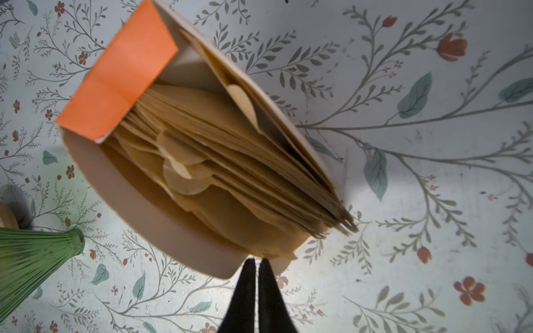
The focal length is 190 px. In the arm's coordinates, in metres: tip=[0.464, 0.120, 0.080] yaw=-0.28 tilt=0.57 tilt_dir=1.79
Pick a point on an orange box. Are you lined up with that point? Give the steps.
Orange box: at (115, 86)
Going straight down, the gripper lands at: (279, 227)
Offset right in the image: about -0.036 m
Offset up in the image: about 0.074 m
Image right, in the arm's axes = (cos(yaw), sin(yaw)) = (cos(-0.28), sin(-0.28)) = (0.961, -0.276)
Image up, in the arm's axes = (-sin(yaw), cos(yaw)) = (0.276, 0.961)
Move = offset right * image right + offset up * image up = -0.036 * (0.961, -0.276) + 0.074 * (0.276, 0.961) = (-0.014, 0.081) m
Target = tip + move = (0.464, 0.120) + (-0.014, 0.081) = (0.450, 0.201) m
Length of the move = sqrt((-0.014)^2 + 0.081^2) = 0.082 m
Lined up (within 0.02 m)? 0.082 >= 0.02, so no
